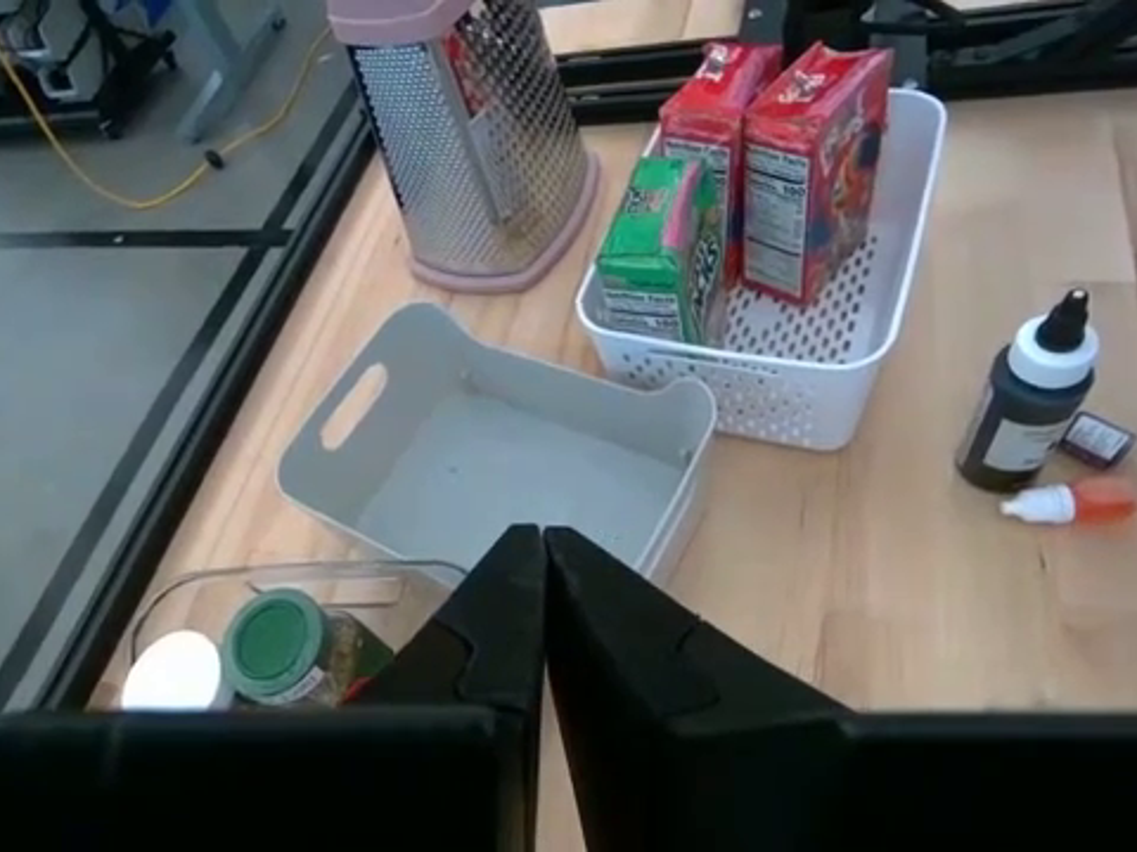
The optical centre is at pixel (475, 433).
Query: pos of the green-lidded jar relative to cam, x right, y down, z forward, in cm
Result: (-7.0, 8.5, 30.2)
